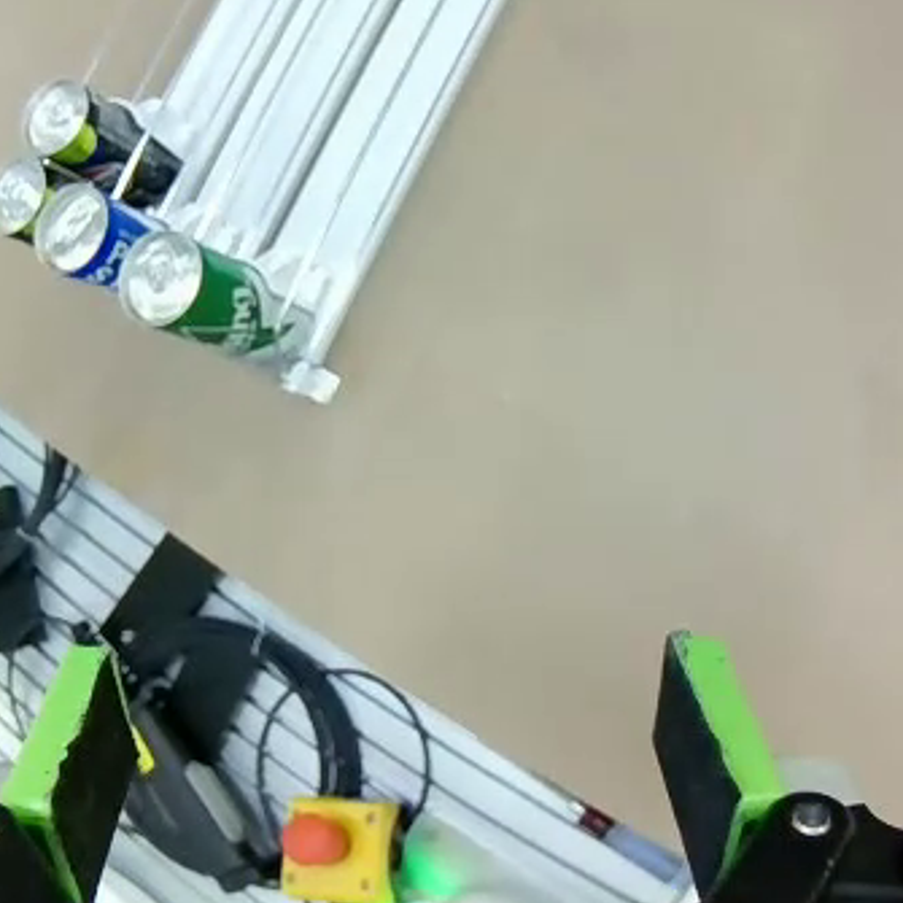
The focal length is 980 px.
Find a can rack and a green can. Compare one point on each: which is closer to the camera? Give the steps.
Can rack: at (300, 111), depth ≈ 63.7 cm
Green can: at (187, 289), depth ≈ 48.0 cm
Compare the depths: 48.0 < 63.7
Closer to the camera: green can
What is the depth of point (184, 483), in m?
0.627
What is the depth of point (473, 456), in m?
0.561
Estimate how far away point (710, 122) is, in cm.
54.4
